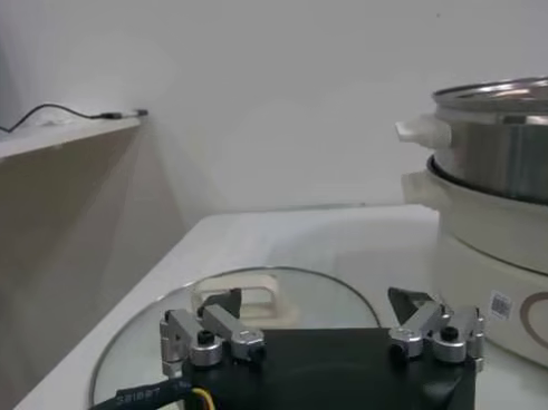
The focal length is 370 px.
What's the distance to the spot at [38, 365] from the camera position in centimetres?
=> Depth: 102.1 centimeters.
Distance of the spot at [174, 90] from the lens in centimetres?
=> 71.2 centimeters.
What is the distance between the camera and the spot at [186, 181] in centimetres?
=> About 76.5 centimeters from the camera.
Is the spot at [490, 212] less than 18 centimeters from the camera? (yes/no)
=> No.
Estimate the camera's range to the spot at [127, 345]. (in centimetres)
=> Roughly 39.7 centimeters from the viewpoint.
